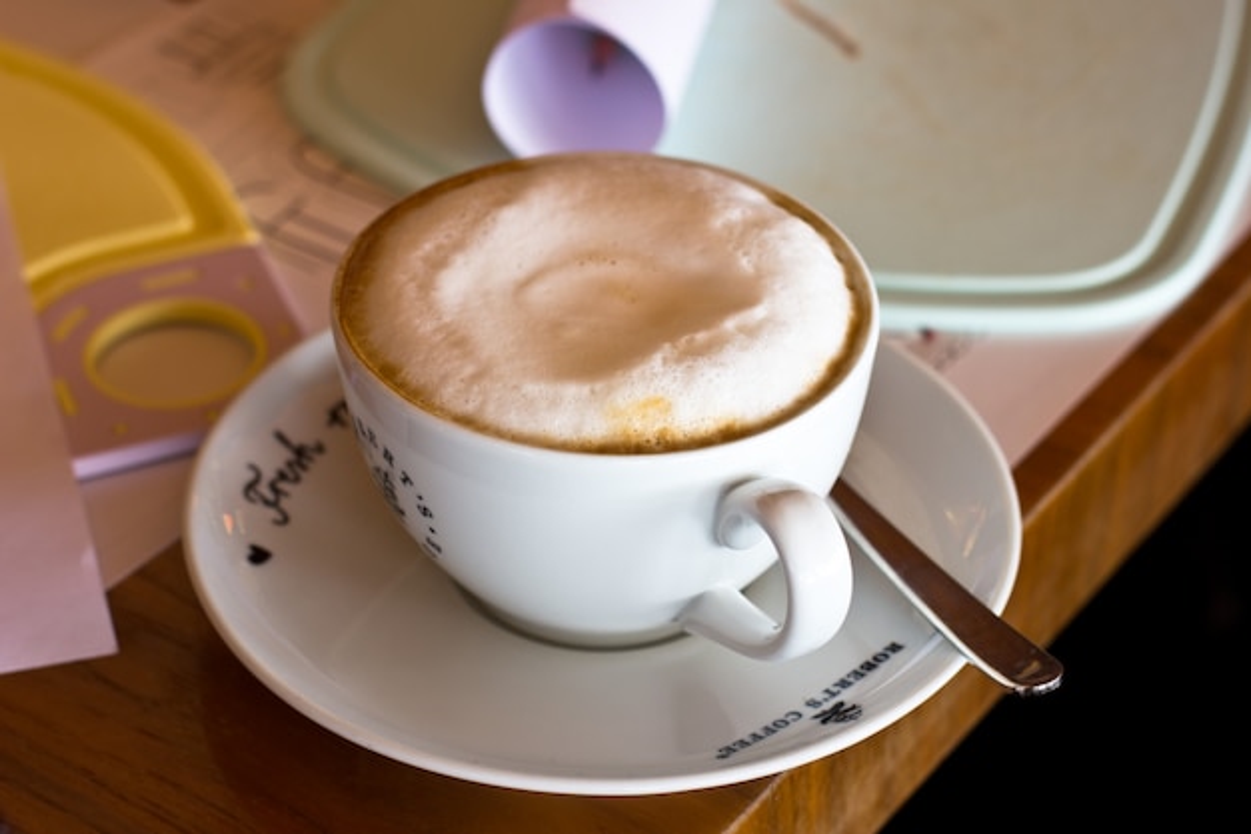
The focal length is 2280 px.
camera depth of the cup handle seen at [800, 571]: 39.6 cm.
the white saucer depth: 43.3 cm.
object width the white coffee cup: 11.2 cm.
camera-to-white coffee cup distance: 40.3 cm.
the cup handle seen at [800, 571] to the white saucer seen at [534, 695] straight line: 6.6 cm.
